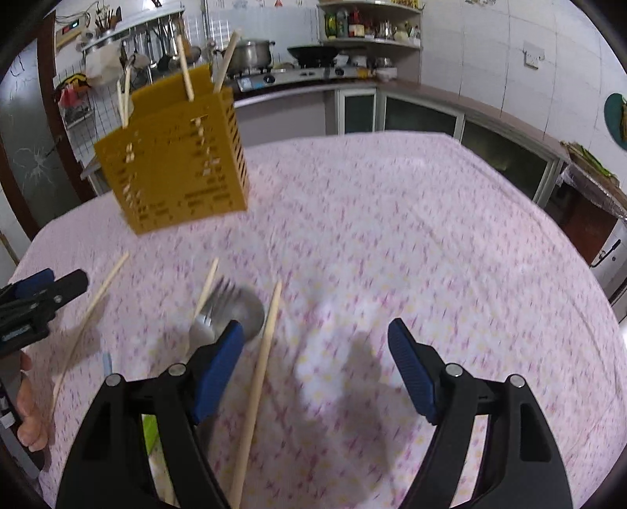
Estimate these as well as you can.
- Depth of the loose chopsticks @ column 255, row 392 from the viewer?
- ~0.121 meters
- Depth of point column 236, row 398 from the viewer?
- ~0.119 meters
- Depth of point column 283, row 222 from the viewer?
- ~0.225 meters
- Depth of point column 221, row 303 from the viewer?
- ~0.152 meters
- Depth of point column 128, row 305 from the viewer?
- ~0.165 meters
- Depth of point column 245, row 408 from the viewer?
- ~0.115 meters
